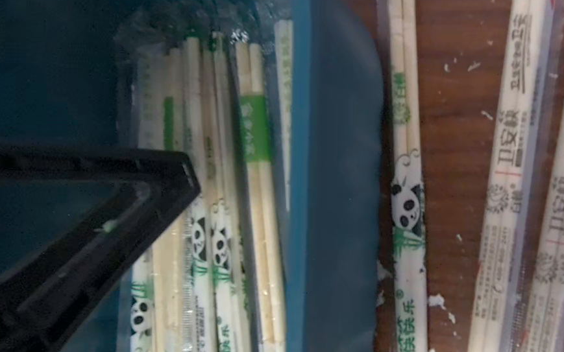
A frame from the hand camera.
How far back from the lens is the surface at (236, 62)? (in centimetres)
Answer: Roughly 21.6 centimetres.
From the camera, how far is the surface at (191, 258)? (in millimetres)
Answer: Roughly 223 millimetres.
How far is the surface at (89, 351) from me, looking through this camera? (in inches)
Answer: Roughly 9.4 inches.
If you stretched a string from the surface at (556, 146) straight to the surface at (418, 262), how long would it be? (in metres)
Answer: Roughly 0.065 metres.
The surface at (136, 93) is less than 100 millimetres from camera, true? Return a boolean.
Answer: False
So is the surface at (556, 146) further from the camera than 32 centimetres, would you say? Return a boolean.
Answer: False
